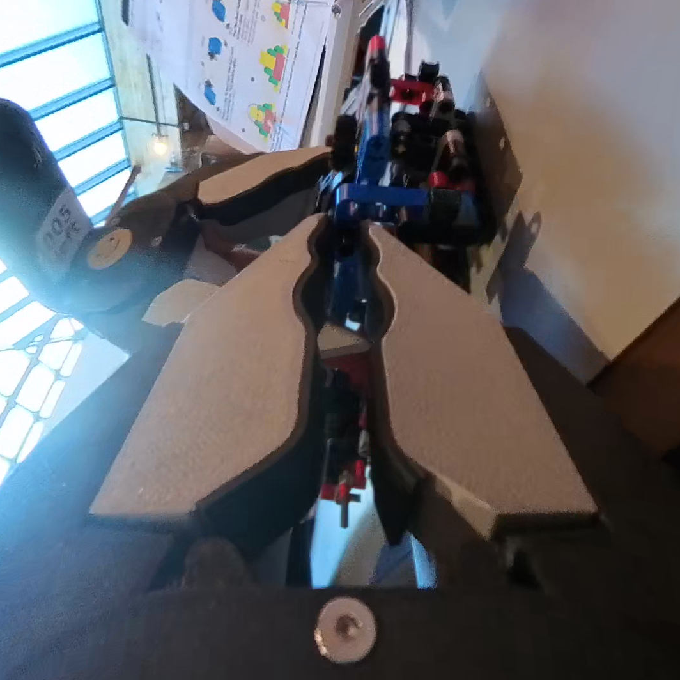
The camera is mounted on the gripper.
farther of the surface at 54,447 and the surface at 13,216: the surface at 13,216
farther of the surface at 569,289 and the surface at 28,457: the surface at 569,289
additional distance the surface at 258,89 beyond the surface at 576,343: 58.5 centimetres
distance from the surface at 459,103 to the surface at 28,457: 22.6 centimetres
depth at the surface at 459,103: 23.0 centimetres
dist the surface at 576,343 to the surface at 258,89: 70.9 centimetres
